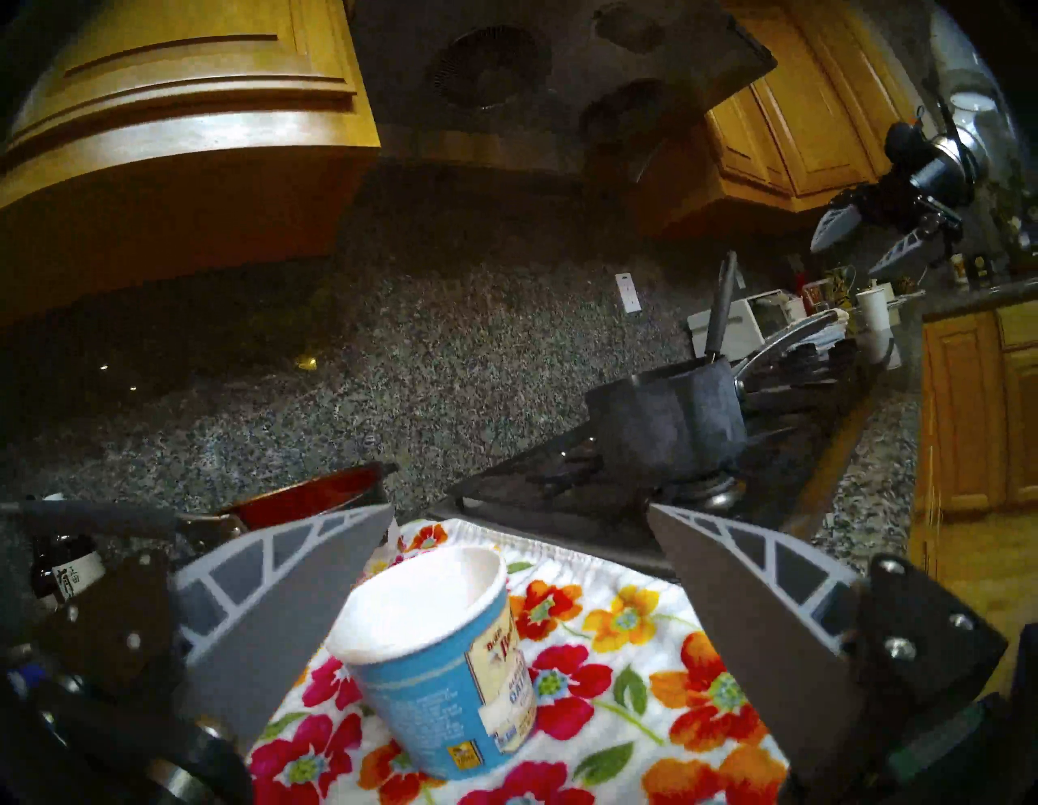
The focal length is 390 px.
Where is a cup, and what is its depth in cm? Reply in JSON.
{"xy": [444, 664], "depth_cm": 14.3}
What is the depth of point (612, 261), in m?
1.060
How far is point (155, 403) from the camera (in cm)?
46.1
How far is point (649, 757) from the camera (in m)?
0.134
